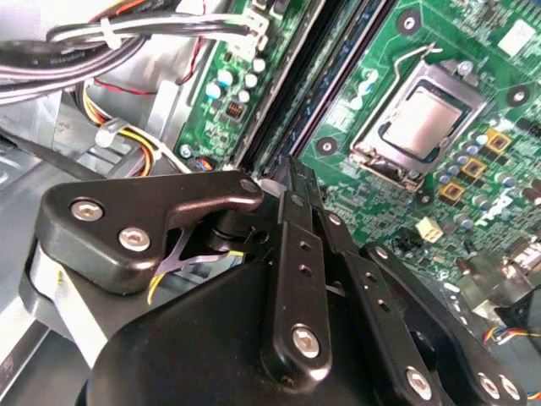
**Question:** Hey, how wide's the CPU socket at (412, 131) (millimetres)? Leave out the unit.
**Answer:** 67

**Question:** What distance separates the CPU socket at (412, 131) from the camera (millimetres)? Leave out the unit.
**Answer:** 188

